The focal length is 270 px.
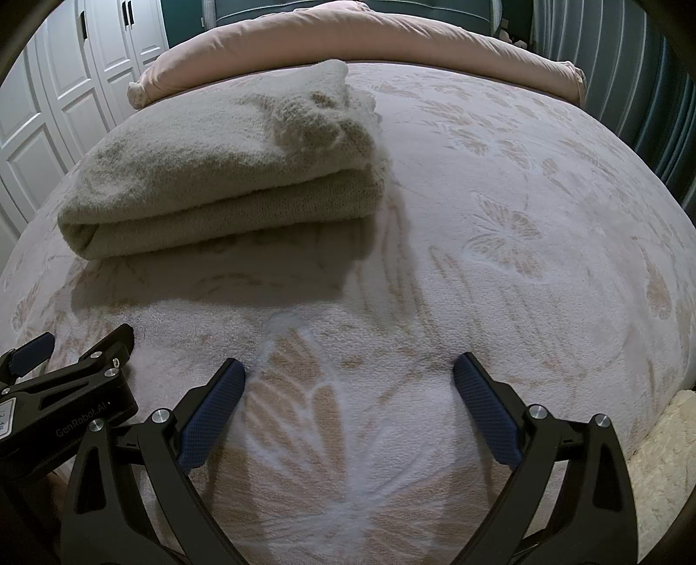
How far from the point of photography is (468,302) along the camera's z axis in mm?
125

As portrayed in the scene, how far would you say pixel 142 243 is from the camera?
0.420 ft

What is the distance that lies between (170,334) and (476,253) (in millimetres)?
178

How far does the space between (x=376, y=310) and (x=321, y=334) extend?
0.028 metres

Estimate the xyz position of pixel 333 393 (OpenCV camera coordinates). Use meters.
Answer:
(-0.006, 0.046, 0.104)

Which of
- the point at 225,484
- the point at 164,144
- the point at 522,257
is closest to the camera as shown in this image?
the point at 225,484

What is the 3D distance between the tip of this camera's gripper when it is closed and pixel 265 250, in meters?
0.074

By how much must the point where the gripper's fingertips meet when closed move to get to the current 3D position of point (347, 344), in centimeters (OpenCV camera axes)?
(-0.1, -0.9, -1.3)

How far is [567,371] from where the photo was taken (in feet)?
0.305

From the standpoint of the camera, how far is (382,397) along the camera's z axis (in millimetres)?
103

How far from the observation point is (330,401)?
0.336 ft

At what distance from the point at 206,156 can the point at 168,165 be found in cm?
2.3

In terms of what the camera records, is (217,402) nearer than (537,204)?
Yes

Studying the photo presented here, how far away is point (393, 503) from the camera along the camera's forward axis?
0.074m

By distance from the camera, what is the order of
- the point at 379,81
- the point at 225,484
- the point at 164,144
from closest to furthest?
the point at 225,484 < the point at 164,144 < the point at 379,81

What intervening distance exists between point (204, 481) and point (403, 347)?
0.109 metres

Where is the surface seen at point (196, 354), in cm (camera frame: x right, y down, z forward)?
(-7.4, 3.5, 11.3)

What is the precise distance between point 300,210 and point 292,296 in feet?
0.145

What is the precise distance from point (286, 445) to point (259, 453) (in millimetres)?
12

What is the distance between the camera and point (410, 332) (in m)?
0.118

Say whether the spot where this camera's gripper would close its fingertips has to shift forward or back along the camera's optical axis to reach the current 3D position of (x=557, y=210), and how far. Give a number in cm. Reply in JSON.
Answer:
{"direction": "forward", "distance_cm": 3.0}

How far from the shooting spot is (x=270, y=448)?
0.291 ft

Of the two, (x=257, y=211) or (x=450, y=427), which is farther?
(x=257, y=211)

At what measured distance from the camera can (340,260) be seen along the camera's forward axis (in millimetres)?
140

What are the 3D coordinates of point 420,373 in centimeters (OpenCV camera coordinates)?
(3.1, 3.9, 10.7)

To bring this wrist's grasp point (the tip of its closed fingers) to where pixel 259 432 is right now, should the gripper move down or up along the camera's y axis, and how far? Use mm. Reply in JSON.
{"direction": "down", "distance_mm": 25}
